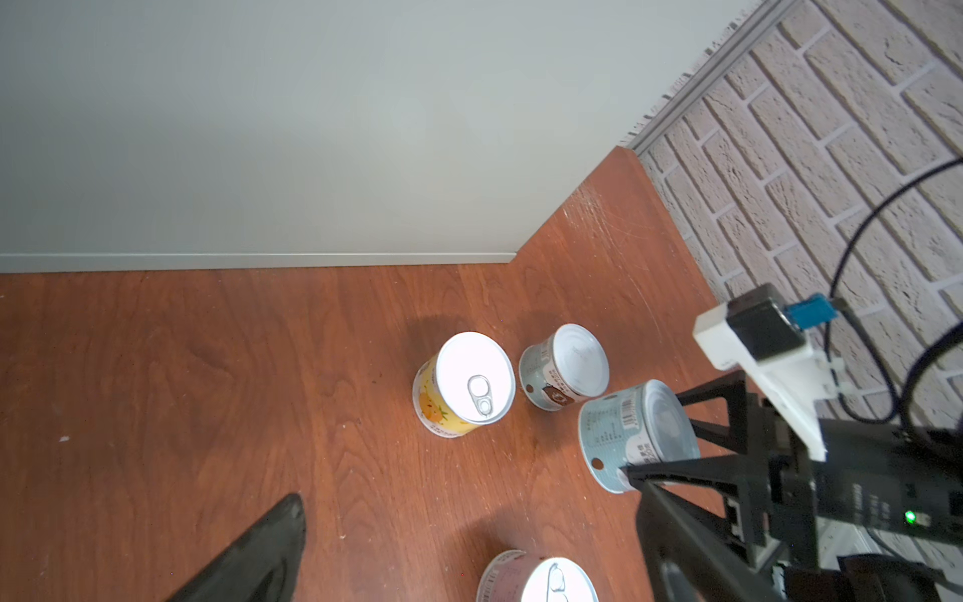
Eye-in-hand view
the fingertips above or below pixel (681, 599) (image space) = above
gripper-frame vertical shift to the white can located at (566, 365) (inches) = 4.3 down
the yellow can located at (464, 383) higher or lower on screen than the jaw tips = higher
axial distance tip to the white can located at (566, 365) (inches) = 8.7
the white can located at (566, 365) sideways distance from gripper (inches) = 3.8 to the right
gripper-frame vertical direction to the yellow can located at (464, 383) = down
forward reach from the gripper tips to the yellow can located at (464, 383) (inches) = 6.6
